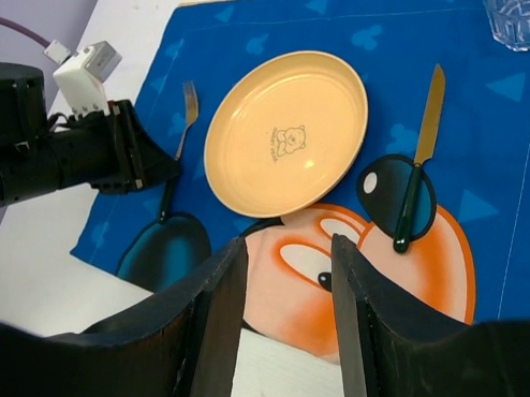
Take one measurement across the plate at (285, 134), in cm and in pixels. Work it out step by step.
True span ≈ 19.7 cm
Opposite edges: (220, 200), (351, 69)
Span in pixels = √((351 - 220)² + (200 - 69)²) = 185 px
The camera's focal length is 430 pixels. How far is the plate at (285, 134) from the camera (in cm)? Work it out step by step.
Depth = focal length × true span / span in pixels = 430 × 19.7 / 185 = 45.8 cm
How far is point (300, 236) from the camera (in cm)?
43.0
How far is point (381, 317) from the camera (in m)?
0.078
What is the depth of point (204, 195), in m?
0.506
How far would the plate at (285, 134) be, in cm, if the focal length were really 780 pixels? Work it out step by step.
Depth = focal length × true span / span in pixels = 780 × 19.7 / 185 = 83.1 cm
